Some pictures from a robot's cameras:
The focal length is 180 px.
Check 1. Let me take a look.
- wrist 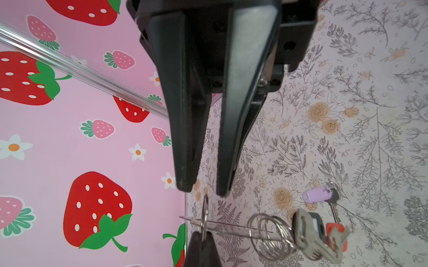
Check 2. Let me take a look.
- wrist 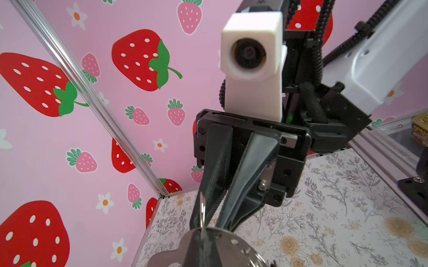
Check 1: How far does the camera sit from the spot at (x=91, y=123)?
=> approx. 54.5 cm
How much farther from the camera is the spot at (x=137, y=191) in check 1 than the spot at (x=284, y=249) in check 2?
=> 13.9 cm
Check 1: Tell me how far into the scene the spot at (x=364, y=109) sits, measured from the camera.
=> approx. 32.6 cm
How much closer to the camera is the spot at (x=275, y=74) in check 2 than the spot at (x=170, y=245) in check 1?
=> 41.4 cm
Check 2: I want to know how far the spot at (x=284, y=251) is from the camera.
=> approx. 40.6 cm
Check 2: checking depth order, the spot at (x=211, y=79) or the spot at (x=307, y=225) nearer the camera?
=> the spot at (x=307, y=225)
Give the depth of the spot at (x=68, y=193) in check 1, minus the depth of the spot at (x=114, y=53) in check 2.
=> -11.7 cm
